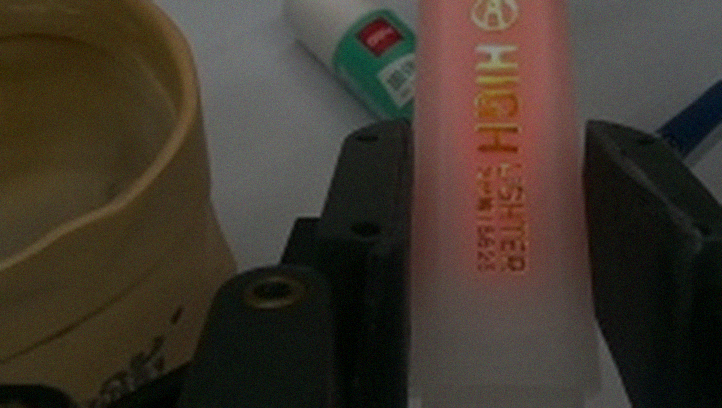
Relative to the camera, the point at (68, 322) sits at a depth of eleven centimetres.
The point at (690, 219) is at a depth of seven centimetres.
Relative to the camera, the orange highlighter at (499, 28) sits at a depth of ten centimetres.
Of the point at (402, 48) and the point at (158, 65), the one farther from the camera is the point at (402, 48).
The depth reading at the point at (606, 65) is twenty-four centimetres.
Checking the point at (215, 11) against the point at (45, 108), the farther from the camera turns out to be the point at (215, 11).
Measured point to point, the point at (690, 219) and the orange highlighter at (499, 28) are four centimetres apart.
